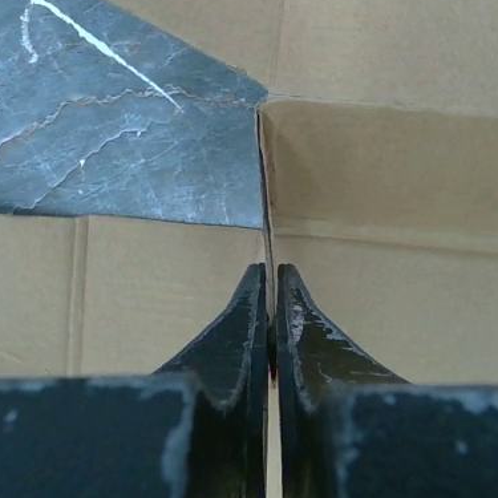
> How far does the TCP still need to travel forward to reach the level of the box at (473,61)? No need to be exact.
0.06 m
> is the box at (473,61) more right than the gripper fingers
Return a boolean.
true
